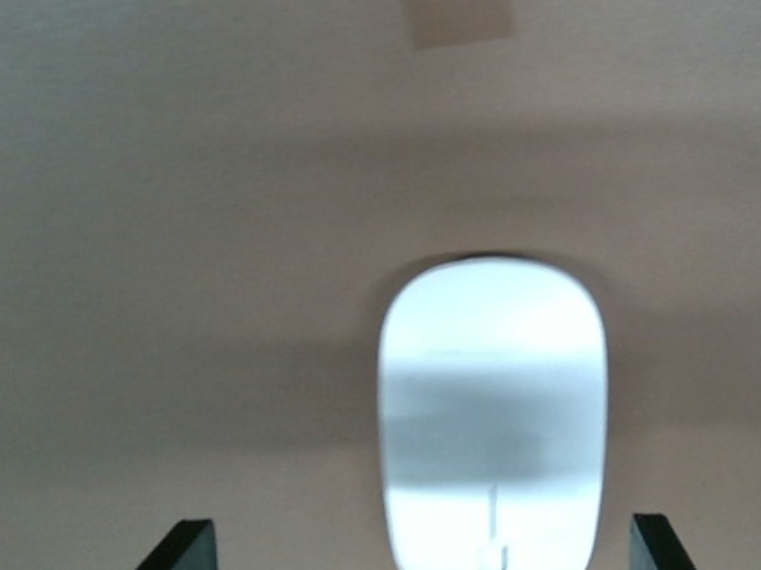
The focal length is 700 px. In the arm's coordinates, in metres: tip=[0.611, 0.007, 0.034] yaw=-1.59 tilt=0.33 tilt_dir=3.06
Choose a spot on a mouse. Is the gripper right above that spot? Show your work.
Mouse: at (491, 448)
Spot straight below the gripper: (434, 452)
Gap right in the picture ≈ 0.016 m
Gap up in the picture ≈ 0.001 m
Picture right, in the arm's axes = (cos(yaw), sin(yaw)) = (cos(-1.59), sin(-1.59)) = (-0.019, -1.000)
Picture up, in the arm's axes = (-sin(yaw), cos(yaw)) = (1.000, -0.019)
Move = gap right · picture right + gap up · picture up = 0.016 · (-0.019, -1.000) + 0.001 · (1.000, -0.019) = (0.001, -0.016) m
Target = tip + move = (0.611, 0.007) + (0.001, -0.016) = (0.612, -0.009) m
Length of the move = √(0.001² + (-0.016)²) = 0.016 m
Lined up (within 0.02 m)? 0.016 < 0.02, so yes
